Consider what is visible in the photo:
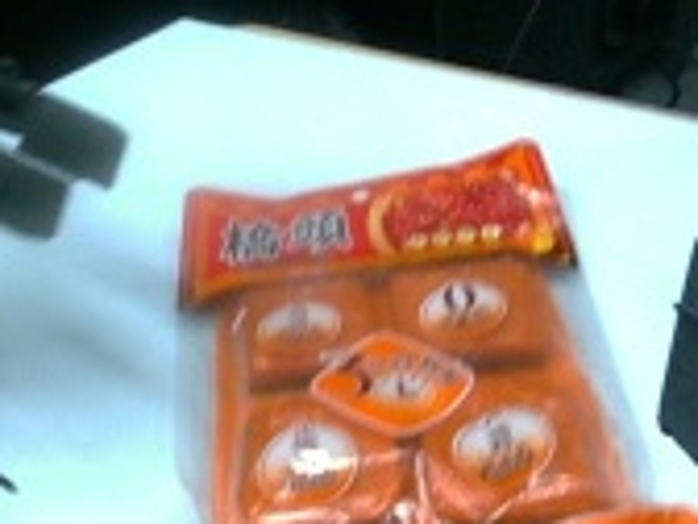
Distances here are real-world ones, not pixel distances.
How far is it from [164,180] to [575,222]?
0.238 m

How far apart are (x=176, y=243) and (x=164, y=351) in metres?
0.090

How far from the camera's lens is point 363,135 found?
564 millimetres

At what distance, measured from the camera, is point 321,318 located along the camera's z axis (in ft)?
1.257

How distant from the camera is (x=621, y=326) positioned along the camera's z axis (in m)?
0.396

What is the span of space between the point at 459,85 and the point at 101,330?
0.302 m

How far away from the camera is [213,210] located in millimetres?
471

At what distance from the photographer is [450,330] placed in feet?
1.216

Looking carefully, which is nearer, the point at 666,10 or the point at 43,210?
the point at 43,210

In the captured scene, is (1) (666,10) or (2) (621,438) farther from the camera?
(1) (666,10)

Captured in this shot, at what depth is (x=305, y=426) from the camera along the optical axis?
32.8 cm

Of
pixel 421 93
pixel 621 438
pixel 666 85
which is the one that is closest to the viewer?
pixel 621 438

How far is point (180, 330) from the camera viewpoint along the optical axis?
0.420 meters

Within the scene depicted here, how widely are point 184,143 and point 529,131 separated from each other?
21.4cm

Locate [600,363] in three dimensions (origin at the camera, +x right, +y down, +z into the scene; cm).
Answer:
(9.9, 4.1, 37.8)

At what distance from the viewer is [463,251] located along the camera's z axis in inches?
16.89

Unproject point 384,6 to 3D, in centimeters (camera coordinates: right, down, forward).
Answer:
(6.0, -47.4, 168.7)

